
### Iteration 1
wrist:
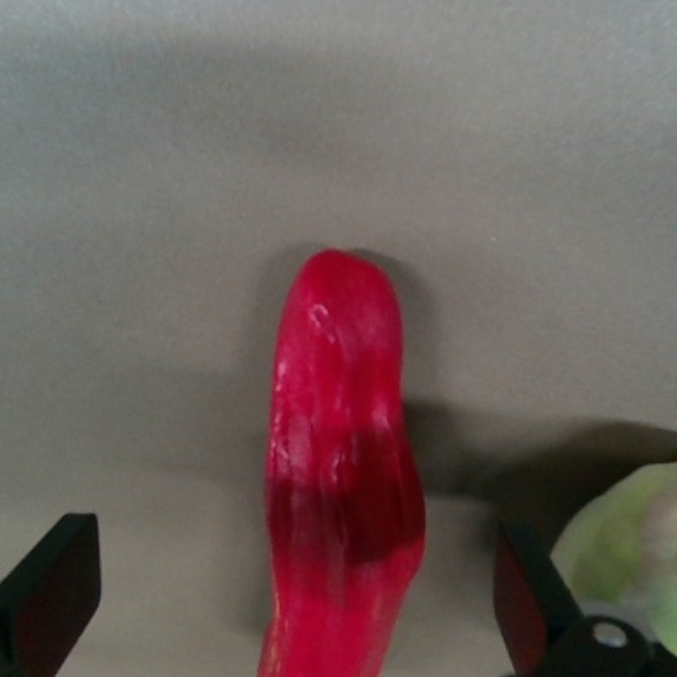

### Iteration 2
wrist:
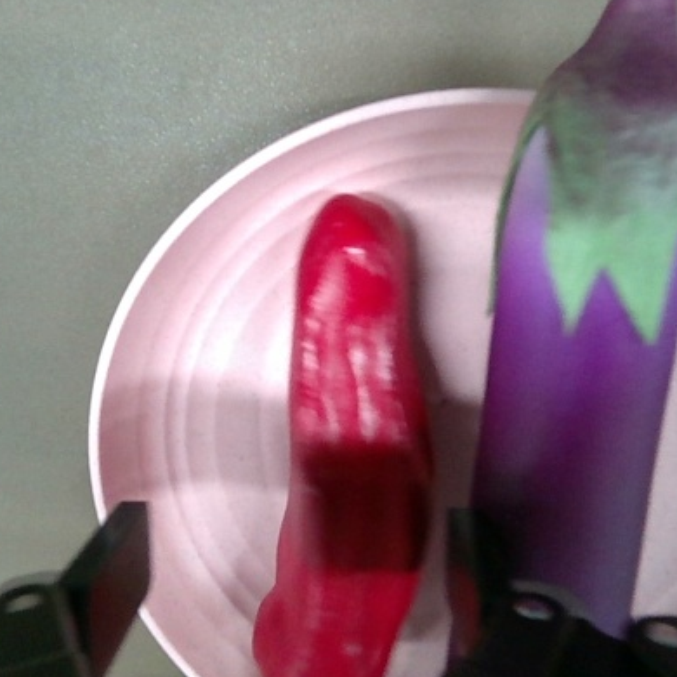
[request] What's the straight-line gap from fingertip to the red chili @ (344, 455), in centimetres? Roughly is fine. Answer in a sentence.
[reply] The straight-line distance between the gripper tips and the red chili @ (344, 455) is 3 cm.
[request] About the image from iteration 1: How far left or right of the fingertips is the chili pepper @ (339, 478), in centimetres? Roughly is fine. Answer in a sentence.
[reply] The horizontal offset in the image from the tool tip to the chili pepper @ (339, 478) is 1 cm right.
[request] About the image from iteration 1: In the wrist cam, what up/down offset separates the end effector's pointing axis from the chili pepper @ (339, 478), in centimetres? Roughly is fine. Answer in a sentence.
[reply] Relative to where the jaws point in the wrist view, the chili pepper @ (339, 478) is 2 cm up.
